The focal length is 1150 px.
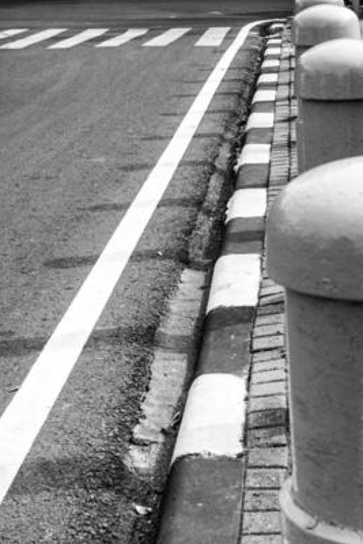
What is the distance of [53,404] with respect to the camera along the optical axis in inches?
162

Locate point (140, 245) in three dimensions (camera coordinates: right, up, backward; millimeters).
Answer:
(-211, 138, -6030)

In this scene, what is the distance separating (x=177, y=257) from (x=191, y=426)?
2.20 m

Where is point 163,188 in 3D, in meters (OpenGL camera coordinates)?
(-0.11, 0.53, -7.29)

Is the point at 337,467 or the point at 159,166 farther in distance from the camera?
the point at 159,166

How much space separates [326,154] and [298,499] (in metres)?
1.92

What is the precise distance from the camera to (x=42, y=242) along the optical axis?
6.13m

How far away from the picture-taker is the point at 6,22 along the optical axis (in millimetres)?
20380

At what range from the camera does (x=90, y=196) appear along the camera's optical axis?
7127 millimetres

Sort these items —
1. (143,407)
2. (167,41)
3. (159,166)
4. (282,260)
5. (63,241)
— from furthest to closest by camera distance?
(167,41)
(159,166)
(63,241)
(143,407)
(282,260)

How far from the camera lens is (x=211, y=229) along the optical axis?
6.45 m

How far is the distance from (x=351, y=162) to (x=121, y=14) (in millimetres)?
21209

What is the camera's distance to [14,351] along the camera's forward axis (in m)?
4.64

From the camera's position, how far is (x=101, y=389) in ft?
14.0

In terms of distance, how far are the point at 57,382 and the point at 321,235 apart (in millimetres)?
3121

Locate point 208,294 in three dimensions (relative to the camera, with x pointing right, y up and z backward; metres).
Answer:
(0.12, -0.10, -5.22)

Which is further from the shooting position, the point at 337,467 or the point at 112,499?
the point at 112,499

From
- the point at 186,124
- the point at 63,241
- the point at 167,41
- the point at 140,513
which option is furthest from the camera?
the point at 167,41

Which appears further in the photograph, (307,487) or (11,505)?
(11,505)

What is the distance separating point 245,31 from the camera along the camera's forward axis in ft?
58.0

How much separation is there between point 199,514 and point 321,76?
125 cm

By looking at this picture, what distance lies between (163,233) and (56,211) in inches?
32.3

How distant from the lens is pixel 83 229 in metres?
6.38
